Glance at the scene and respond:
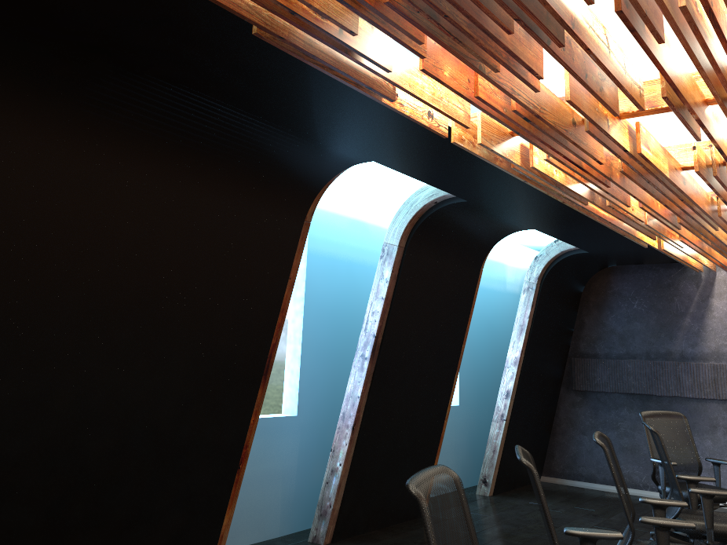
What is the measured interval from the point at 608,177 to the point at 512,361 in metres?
4.82

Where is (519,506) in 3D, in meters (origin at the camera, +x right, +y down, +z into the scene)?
(1.85, 2.73, 8.71)

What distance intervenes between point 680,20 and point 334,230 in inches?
209

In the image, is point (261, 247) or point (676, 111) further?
point (261, 247)

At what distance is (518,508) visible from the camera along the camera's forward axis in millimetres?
8557

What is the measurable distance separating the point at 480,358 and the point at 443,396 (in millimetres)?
2699

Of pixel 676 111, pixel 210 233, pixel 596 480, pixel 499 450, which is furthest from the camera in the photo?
pixel 596 480

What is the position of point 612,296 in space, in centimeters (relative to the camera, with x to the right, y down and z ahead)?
(362, 34, 1018)

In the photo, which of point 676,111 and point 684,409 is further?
point 684,409

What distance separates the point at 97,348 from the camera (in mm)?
4237

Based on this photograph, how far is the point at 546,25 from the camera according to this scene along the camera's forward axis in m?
2.56

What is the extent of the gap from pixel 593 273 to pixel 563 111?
6865mm

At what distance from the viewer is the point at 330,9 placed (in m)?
2.59

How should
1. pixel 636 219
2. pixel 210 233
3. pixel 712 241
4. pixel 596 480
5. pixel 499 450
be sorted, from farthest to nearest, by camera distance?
pixel 596 480 > pixel 499 450 > pixel 712 241 > pixel 636 219 > pixel 210 233

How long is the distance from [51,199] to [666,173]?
3.89 meters

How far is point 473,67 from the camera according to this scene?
299cm

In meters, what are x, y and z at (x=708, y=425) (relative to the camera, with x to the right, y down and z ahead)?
(4.46, 1.94, 9.32)

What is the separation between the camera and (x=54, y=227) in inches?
150

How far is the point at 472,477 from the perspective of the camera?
9914mm

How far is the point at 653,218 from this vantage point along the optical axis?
654 cm

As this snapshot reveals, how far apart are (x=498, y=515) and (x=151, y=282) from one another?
5.33 meters

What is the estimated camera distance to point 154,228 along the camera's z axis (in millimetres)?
4324

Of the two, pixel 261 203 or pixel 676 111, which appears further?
pixel 261 203
